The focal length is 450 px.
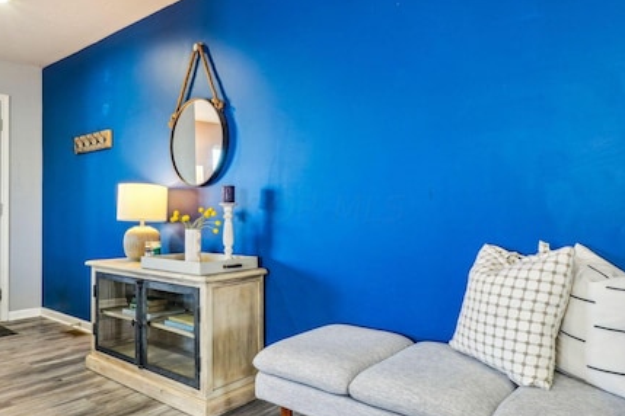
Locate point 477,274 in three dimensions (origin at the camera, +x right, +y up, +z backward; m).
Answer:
(0.64, -0.26, -1.74)

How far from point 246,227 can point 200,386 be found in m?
0.96

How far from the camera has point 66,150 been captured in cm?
436

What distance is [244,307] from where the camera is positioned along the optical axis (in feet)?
8.46

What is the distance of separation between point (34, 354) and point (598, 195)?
374cm

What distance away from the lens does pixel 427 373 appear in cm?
159

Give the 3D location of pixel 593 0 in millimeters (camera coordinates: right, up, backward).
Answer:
(1050, 775, -1682)

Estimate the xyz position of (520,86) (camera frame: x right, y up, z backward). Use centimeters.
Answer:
(85, 50, -185)

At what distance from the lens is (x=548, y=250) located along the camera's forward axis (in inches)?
67.1

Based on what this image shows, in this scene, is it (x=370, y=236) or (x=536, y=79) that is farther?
(x=370, y=236)

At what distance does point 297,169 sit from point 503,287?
1339 mm

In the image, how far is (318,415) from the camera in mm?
1777

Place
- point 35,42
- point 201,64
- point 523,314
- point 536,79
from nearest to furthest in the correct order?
point 523,314
point 536,79
point 201,64
point 35,42

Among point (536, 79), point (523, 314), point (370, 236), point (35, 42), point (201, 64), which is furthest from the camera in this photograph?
point (35, 42)

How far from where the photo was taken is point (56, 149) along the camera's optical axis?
4.49 meters

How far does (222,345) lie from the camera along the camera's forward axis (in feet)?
7.98

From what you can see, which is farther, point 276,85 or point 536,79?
point 276,85

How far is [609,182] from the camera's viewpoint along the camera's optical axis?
1.65 meters

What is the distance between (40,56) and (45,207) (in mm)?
1492

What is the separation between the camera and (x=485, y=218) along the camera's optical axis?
6.30ft

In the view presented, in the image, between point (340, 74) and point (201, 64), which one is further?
point (201, 64)

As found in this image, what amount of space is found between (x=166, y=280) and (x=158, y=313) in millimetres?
264

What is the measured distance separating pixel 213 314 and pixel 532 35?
1977 millimetres
